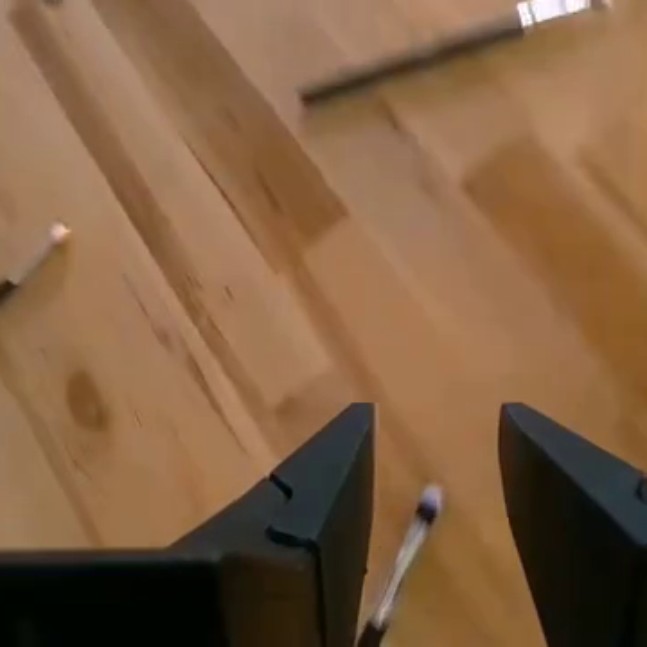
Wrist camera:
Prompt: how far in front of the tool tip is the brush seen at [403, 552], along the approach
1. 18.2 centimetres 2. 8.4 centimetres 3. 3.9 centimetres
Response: 2.

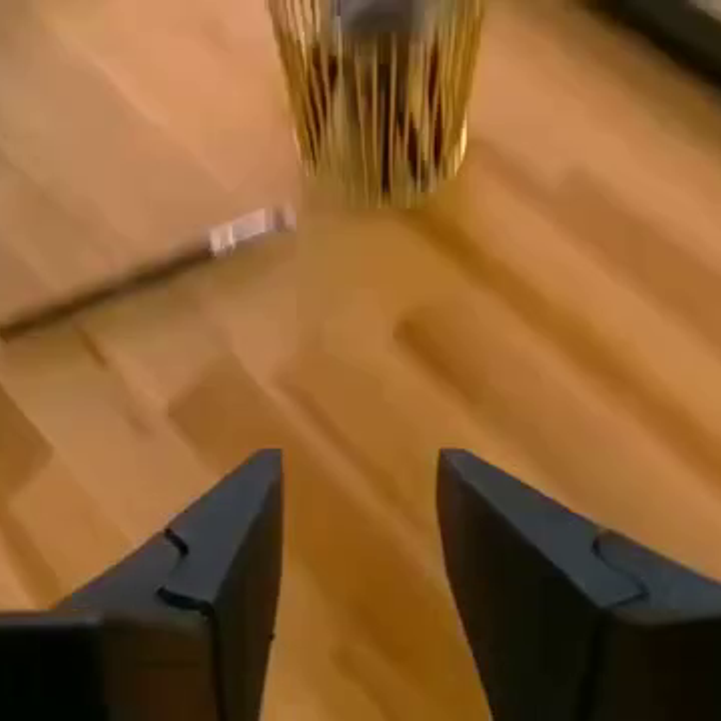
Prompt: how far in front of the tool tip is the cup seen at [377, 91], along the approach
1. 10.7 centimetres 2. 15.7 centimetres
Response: 2.

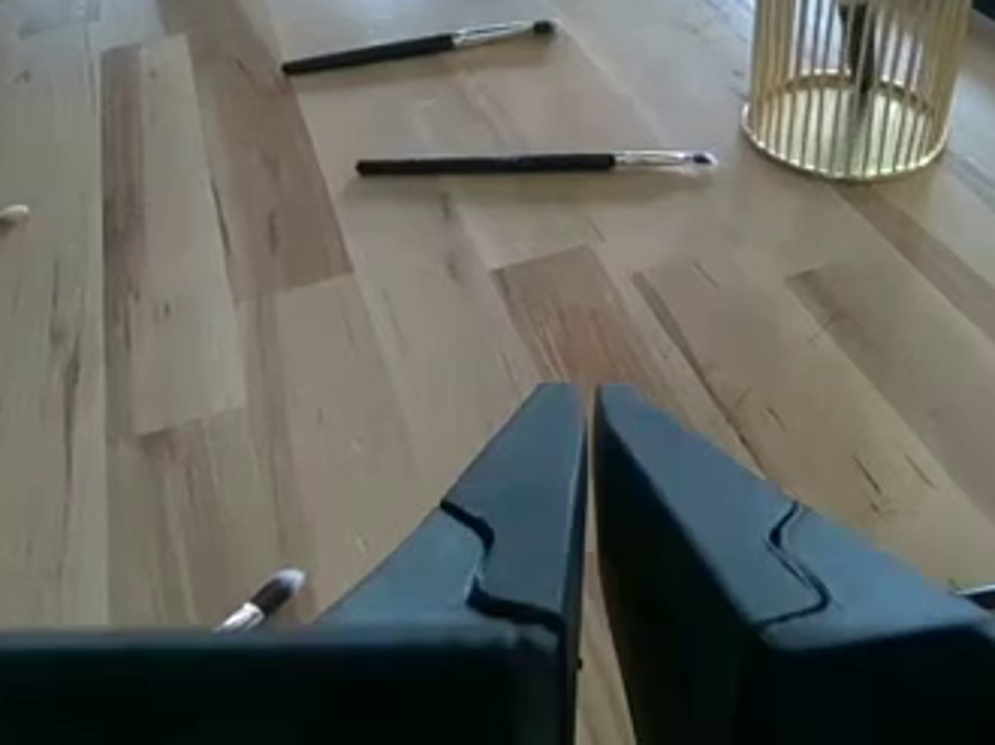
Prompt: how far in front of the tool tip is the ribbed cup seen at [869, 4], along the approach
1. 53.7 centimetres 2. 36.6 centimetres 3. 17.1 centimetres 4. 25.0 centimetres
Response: 4.

